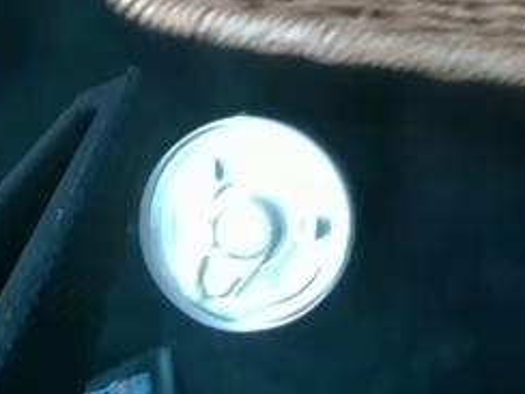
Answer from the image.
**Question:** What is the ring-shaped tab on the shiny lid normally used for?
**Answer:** It is pulled up to open the lid.

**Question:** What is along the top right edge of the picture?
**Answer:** The edge of something woven and tan

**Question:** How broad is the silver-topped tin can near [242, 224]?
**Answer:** 0.066 m

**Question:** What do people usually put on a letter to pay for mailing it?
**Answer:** A postage stamp

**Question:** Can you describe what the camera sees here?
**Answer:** A round metal can with a pull tab stands on a dark surface, its lid shining brightly. Part of a woven, tan item runs along the top edge, and a dark gripper part reaches in from the left. The corner of another dark object shows at the bottom left.

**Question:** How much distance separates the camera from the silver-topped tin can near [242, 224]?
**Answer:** 0.217 m

